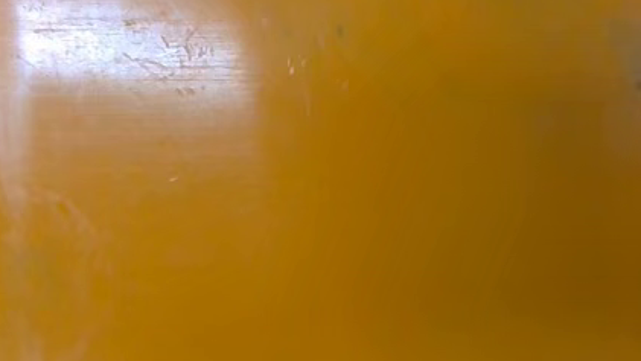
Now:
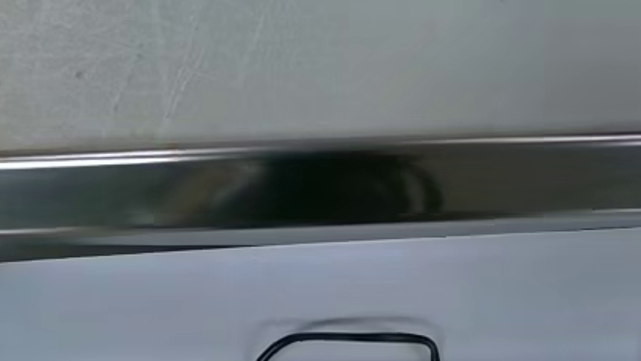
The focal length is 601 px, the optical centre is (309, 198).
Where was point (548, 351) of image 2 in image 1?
out of view
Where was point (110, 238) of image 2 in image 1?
out of view
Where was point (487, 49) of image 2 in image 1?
out of view
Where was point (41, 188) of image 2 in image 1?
out of view
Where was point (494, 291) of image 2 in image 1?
out of view
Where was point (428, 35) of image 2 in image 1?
out of view
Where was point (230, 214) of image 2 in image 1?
out of view
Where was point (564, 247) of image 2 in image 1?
out of view
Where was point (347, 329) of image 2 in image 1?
out of view
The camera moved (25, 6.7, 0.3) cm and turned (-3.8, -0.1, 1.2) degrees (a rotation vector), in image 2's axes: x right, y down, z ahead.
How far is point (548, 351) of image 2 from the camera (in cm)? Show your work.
Match in image 1: out of view, so can't triangulate
Estimated depth ≈ 12.2 cm
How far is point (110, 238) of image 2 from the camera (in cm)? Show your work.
Match in image 1: out of view, so can't triangulate
Estimated depth ≈ 8.6 cm
